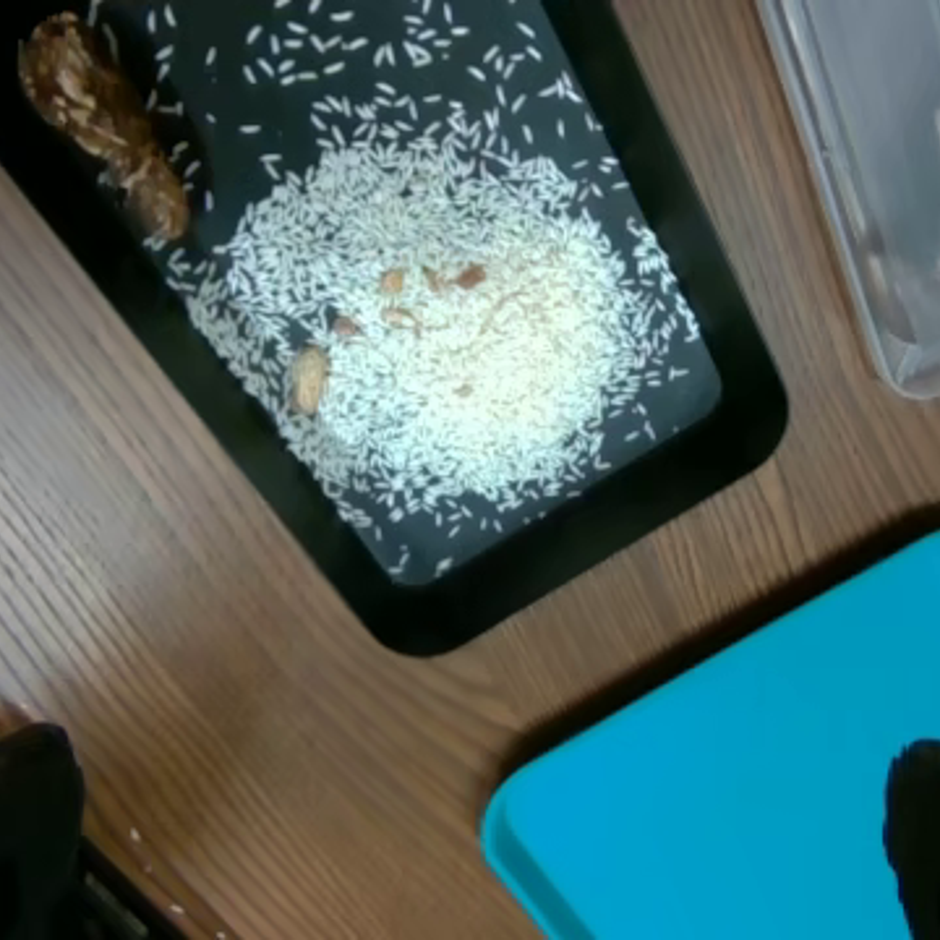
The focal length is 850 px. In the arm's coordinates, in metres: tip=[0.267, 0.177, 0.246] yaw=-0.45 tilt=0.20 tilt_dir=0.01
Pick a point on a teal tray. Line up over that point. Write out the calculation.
Teal tray: pixel (685, 826)
Going straight down, the gripper lands at: (372, 330)
Offset right in the picture ≈ 0.156 m
Offset up in the picture ≈ -0.272 m
Picture right, in the arm's axes = (cos(yaw), sin(yaw)) = (cos(-0.45), sin(-0.45)) = (0.900, -0.435)
Picture up, in the arm's axes = (-sin(yaw), cos(yaw)) = (0.435, 0.900)
Move = offset right · picture right + offset up · picture up = 0.156 · (0.900, -0.435) + (-0.272) · (0.435, 0.900) = (0.022, -0.313) m
New position = tip + move = (0.267, 0.177) + (0.022, -0.313) = (0.289, -0.136) m
Distance to move = √(0.022² + (-0.313)²) = 0.314 m
Lined up before the move (within 0.02 m)? 0.314 ≥ 0.02, so no
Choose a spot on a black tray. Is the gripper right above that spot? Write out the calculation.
Black tray: pixel (424, 617)
Going straight down, the gripper lands at: (372, 330)
Offset right in the picture ≈ 0.016 m
Offset up in the picture ≈ -0.123 m
Picture right, in the arm's axes = (cos(yaw), sin(yaw)) = (cos(-0.45), sin(-0.45)) = (0.900, -0.435)
Picture up, in the arm's axes = (-sin(yaw), cos(yaw)) = (0.435, 0.900)
Move = offset right · picture right + offset up · picture up = 0.016 · (0.900, -0.435) + (-0.123) · (0.435, 0.900) = (-0.039, -0.118) m
New position = tip + move = (0.267, 0.177) + (-0.039, -0.118) = (0.228, 0.059) m
Distance to move = √((-0.039)² + (-0.118)²) = 0.124 m
Lined up (within 0.02 m)? 0.124 ≥ 0.02, so no
